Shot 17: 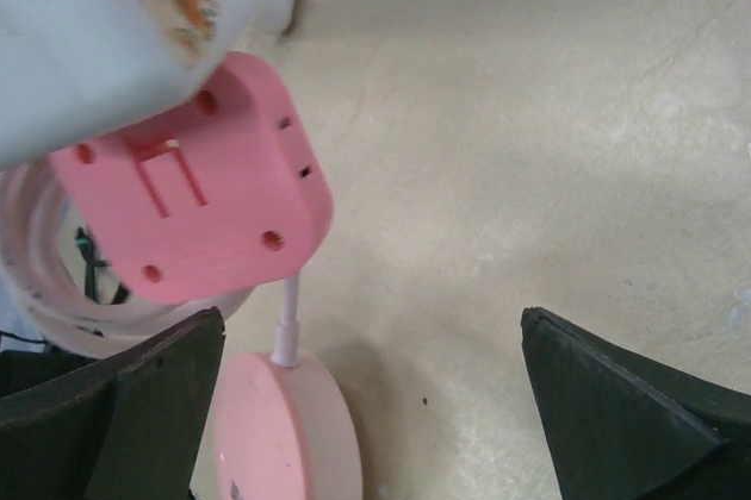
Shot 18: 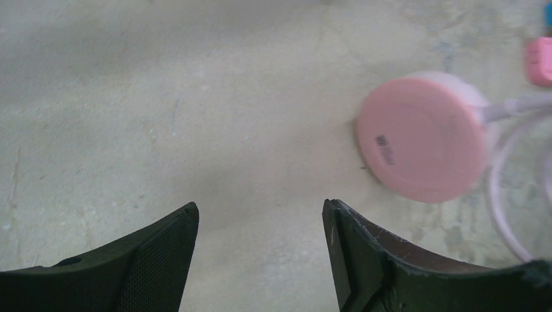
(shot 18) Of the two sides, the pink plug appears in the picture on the right.
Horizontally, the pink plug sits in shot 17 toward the left.
